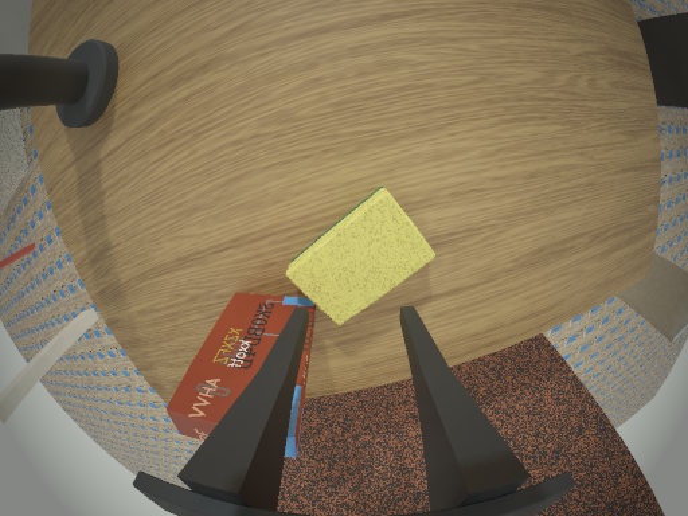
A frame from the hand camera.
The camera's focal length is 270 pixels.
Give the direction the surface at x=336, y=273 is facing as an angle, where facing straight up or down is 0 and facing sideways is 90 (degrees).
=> 0
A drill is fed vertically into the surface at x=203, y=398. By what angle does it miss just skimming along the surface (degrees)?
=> 0
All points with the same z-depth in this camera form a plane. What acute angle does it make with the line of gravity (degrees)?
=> 67
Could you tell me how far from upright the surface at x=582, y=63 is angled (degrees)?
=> 90
